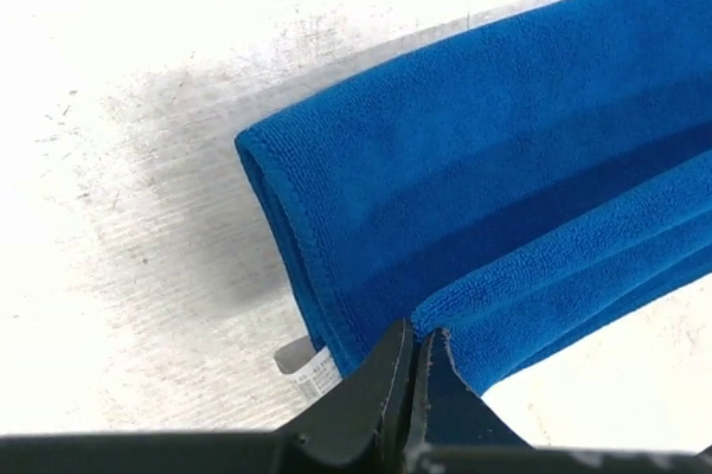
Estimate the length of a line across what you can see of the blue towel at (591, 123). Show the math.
Real span: about 13.6 cm
Opposite edges: (545, 6), (659, 295)
Apparent span = sqrt((659 - 545)^2 + (295 - 6)^2) = 311 px
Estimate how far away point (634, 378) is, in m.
0.302
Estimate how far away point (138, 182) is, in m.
0.170
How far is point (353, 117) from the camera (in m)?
0.174
